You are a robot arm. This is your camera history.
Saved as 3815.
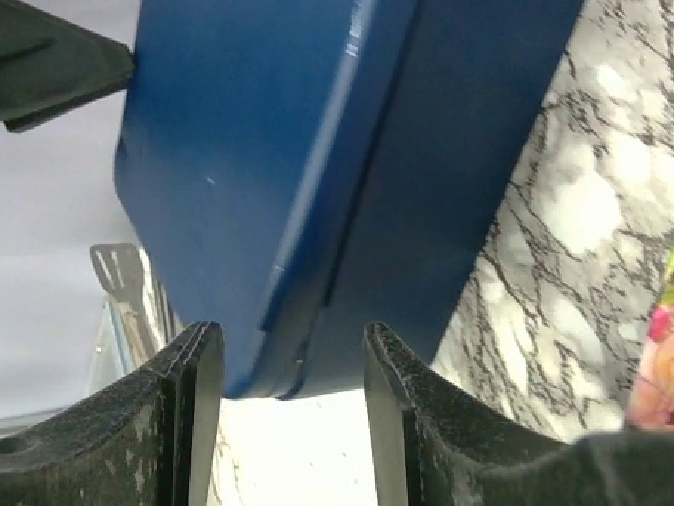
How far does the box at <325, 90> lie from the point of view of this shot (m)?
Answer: roughly 0.138m
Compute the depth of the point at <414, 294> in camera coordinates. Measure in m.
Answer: roughly 0.179m
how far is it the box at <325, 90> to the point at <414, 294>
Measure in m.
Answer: roughly 0.071m
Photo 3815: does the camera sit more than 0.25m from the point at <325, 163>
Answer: no
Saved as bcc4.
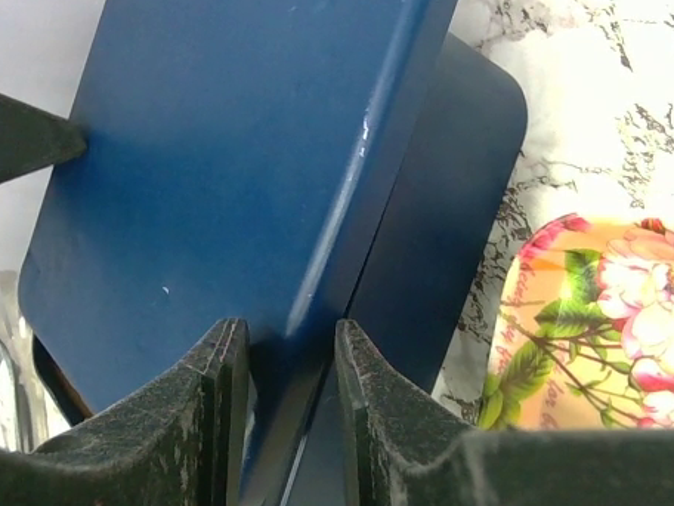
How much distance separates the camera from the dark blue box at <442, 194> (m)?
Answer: roughly 0.159m
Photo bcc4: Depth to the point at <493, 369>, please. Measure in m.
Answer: roughly 0.159m
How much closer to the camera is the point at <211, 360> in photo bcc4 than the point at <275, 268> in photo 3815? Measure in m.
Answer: 0.045m
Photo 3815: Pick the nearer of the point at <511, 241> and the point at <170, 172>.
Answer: the point at <511, 241>
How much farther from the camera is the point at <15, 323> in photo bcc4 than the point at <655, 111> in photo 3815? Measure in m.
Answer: 0.253m
